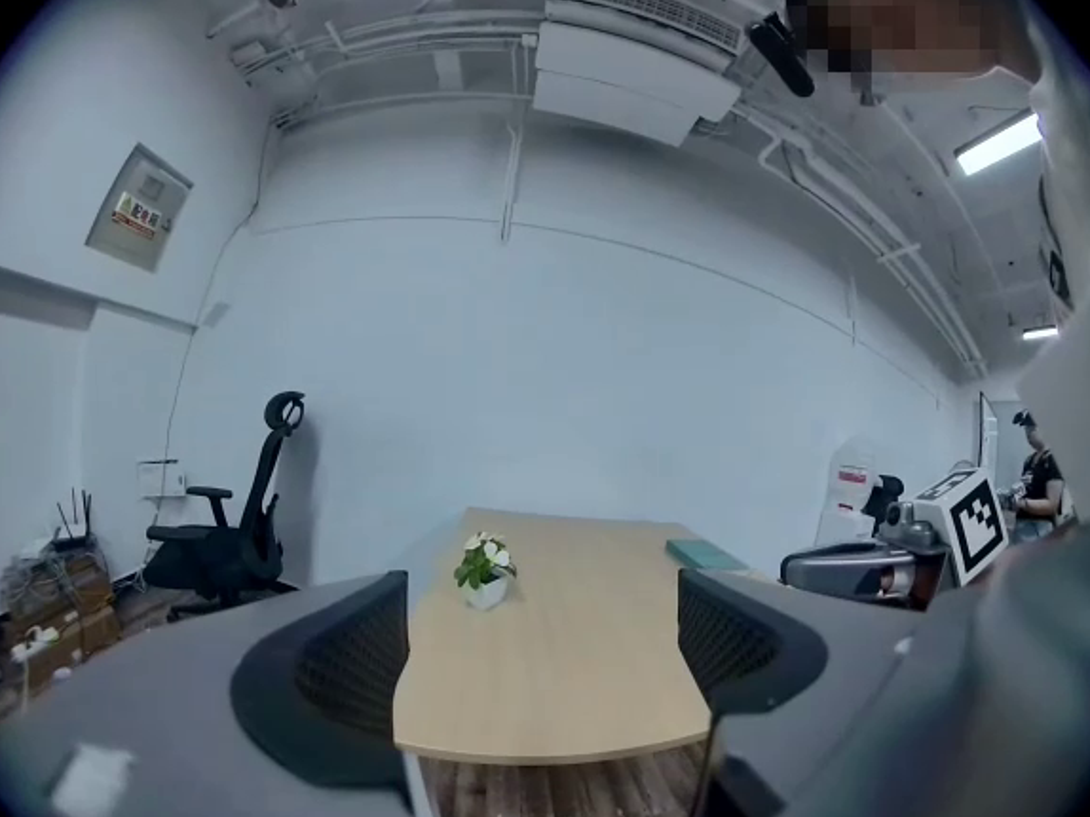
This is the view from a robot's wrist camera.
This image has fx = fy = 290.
To pick up the potted plant, how wide is it across? A rough figure will do.
Probably around 109mm.
